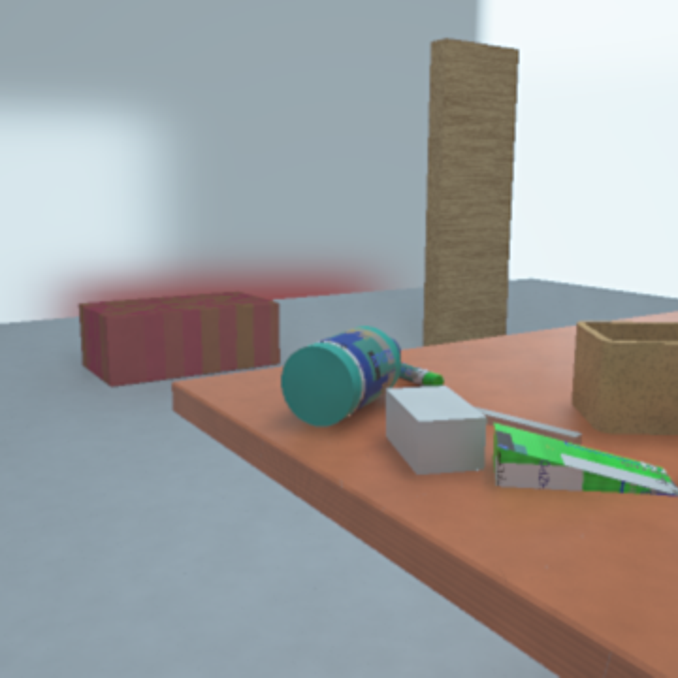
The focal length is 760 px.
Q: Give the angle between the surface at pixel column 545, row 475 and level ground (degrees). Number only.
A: 90
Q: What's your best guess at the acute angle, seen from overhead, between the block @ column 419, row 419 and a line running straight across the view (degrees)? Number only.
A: 79
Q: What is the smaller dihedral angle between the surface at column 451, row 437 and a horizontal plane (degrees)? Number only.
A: 90
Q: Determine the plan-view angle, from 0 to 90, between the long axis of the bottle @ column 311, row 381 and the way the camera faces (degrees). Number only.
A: 26
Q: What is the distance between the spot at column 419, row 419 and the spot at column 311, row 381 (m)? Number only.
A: 0.117
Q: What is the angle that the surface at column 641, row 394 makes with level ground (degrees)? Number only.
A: 90
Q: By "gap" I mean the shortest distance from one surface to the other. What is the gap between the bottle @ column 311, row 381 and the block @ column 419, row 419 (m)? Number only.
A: 0.024
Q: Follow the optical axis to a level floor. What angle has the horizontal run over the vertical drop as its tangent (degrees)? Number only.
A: 79
